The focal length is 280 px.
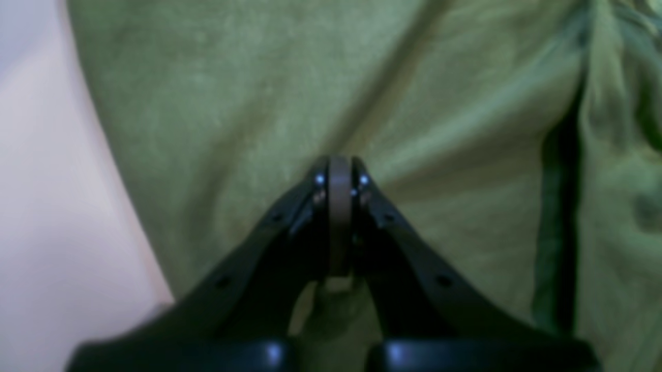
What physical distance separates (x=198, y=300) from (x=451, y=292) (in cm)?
5.3

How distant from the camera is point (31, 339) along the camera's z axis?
0.357ft

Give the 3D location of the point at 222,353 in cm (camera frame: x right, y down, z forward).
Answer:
(-1.5, 2.2, 3.8)

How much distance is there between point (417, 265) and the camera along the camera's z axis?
6.7 cm

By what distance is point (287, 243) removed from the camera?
80mm

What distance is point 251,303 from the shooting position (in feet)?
0.205

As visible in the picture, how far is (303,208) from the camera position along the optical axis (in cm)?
9.2

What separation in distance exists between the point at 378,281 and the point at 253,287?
0.134 ft

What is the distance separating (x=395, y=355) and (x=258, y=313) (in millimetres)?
41

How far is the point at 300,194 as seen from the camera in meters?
0.096

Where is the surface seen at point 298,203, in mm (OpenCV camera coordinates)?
(-12, 5, 92)

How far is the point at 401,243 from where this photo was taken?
0.242 ft

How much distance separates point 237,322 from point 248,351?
0.020 metres

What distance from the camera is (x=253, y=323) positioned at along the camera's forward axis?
6.4 cm

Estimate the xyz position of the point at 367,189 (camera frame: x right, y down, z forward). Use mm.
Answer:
(11, 0, 97)

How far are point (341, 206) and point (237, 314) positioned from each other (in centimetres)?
5.0

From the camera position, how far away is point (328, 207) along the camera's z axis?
0.098 metres
